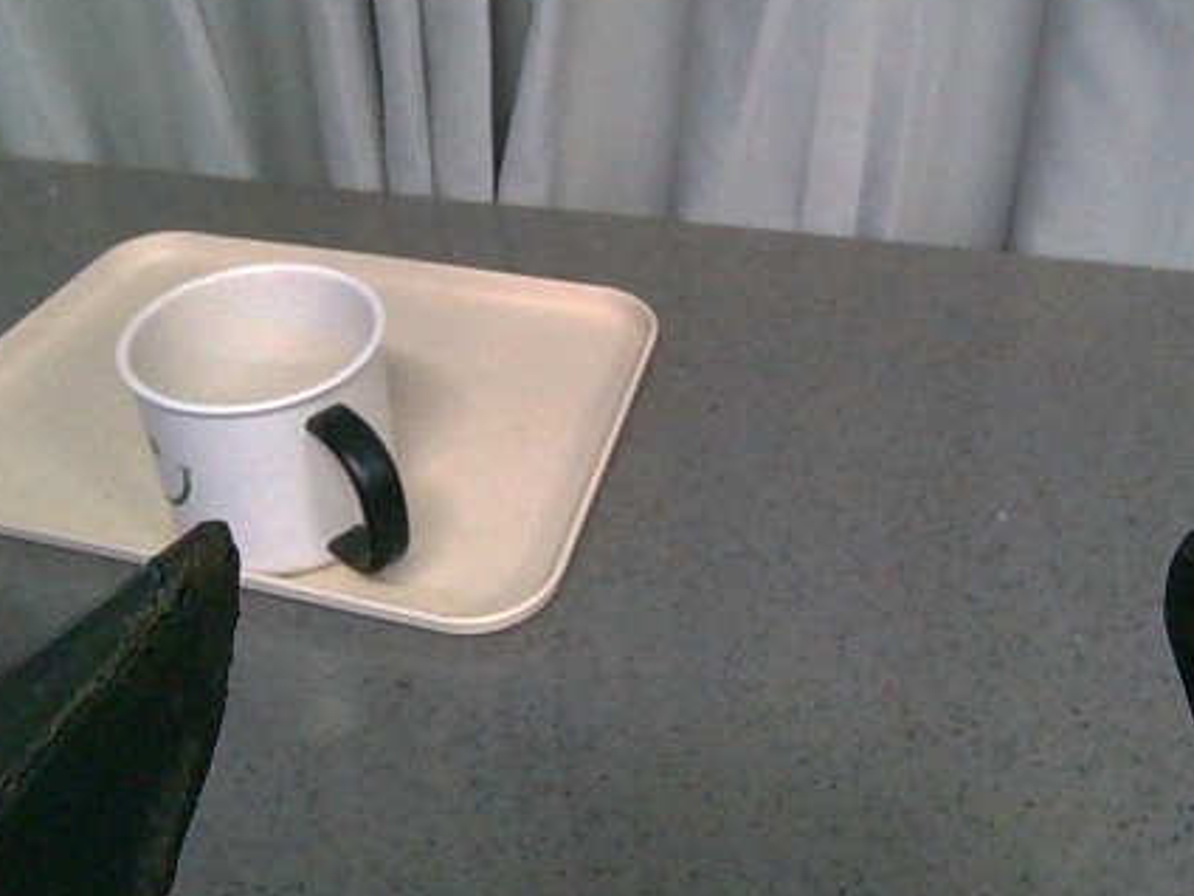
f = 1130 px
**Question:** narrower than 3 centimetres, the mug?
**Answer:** no

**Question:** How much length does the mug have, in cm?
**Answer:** Maybe 11.9 centimetres.

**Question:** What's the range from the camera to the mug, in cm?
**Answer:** Roughly 45.2 centimetres from the viewpoint.

